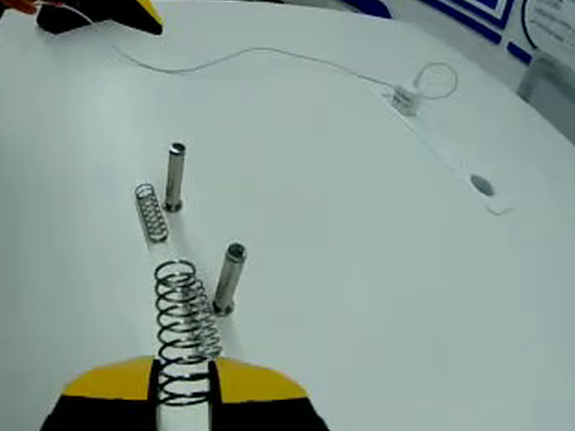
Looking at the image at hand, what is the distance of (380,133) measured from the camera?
1.588 feet

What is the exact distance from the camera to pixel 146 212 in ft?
0.91

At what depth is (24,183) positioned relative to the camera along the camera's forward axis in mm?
270

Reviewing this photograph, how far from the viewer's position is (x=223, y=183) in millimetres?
338

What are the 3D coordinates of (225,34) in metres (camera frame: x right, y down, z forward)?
(-0.097, -0.317, 0.625)

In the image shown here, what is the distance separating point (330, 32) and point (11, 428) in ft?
2.80

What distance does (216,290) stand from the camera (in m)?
0.23

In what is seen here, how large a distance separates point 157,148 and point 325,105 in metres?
0.24

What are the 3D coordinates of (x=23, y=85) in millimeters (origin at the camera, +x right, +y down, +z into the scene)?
(-314, -157, 373)

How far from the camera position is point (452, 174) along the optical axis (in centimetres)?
46.1

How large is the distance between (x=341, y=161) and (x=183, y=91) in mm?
205

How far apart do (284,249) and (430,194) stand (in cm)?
20.3

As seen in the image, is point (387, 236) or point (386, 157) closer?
point (387, 236)

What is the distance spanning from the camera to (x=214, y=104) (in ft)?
1.42

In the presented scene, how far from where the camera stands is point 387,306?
28.8 cm

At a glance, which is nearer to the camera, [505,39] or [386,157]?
[386,157]

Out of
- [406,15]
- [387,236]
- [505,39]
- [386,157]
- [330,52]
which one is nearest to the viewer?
[387,236]
